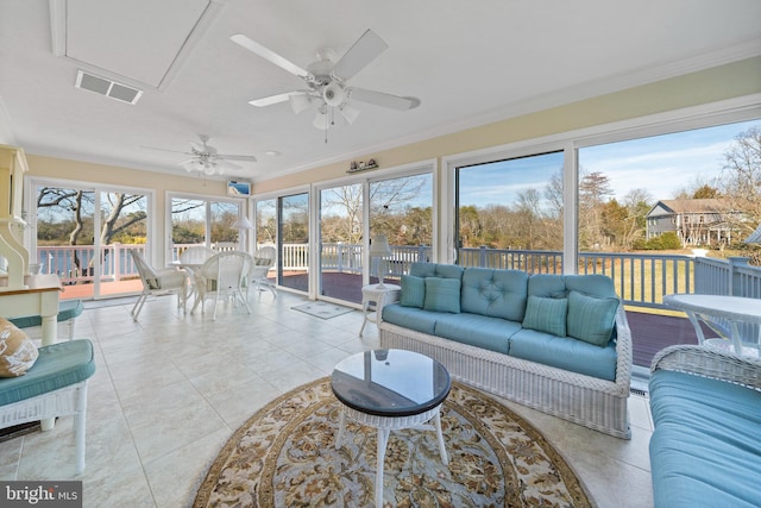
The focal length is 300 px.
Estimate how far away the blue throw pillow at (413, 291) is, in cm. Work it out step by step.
Opposite edges: (411, 275), (411, 307)
True size ~ 32.2 cm
Apparent size = 307 - 275 = 32 px
Distance = focal length * true size / apparent size = 300 * 32.2 / 32 = 301.9 cm
